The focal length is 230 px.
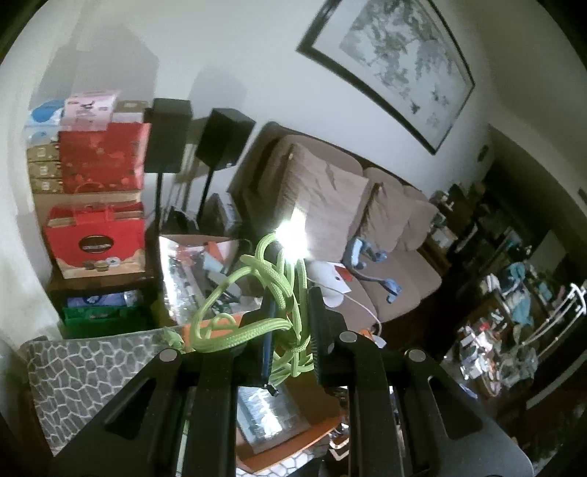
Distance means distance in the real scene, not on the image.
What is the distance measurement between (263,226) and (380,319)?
833 mm

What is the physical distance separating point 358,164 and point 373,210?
319mm

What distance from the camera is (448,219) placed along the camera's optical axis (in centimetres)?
243.6

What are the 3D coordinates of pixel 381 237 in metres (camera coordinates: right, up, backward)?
(0.641, -0.006, -1.530)

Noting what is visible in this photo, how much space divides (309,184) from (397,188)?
89.1 cm

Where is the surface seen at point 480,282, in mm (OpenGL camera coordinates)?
(1921, -464, -1674)

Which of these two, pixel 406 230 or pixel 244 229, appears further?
pixel 406 230

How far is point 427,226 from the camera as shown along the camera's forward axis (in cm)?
194.5

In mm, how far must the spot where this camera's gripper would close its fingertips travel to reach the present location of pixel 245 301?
706

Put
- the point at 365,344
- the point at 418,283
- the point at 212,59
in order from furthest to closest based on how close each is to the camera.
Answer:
the point at 418,283 > the point at 212,59 > the point at 365,344

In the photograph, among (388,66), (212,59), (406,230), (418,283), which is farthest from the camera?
(406,230)

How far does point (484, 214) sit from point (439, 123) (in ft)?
7.271

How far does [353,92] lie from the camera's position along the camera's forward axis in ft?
3.511

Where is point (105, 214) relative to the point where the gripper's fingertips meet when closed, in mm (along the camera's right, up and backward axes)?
(-516, 98, -337)

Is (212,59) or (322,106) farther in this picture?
(322,106)

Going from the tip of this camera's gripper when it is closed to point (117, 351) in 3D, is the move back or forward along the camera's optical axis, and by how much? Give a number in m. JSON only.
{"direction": "forward", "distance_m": 0.184}

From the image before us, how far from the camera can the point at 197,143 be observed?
0.927 meters

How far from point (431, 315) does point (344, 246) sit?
1.625m

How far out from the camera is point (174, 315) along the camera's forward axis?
1.895 ft

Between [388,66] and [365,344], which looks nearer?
[365,344]

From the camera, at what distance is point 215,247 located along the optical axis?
0.881 metres

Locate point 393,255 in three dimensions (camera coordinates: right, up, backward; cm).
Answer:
(82.8, -14.8, -172.1)

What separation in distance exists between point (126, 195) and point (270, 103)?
76.8cm

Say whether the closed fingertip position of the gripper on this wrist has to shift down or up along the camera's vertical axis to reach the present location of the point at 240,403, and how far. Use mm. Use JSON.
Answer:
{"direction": "down", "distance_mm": 296}

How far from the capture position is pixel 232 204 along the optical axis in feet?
3.613

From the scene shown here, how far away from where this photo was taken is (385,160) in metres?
1.567

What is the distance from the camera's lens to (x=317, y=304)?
0.099 metres
